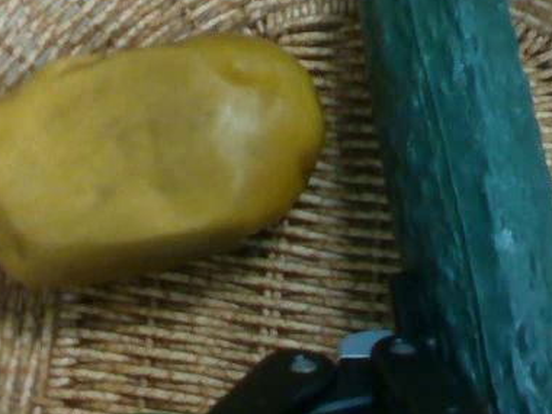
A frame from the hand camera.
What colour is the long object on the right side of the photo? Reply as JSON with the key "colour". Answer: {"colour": "green"}
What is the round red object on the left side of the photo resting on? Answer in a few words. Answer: The object there is yellow and oblong, resting on wicker.
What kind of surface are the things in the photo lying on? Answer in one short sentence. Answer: They are lying on a woven, wicker-like surface.
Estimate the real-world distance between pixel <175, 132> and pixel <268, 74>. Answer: 1.1 inches
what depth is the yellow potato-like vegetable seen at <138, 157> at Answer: 8.3 inches
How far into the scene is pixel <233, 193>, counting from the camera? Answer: 8.2 inches
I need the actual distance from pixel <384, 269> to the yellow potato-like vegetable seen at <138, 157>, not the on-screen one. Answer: 2.9 inches
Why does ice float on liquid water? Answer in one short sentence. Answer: Ice floats because it is less dense than liquid water.
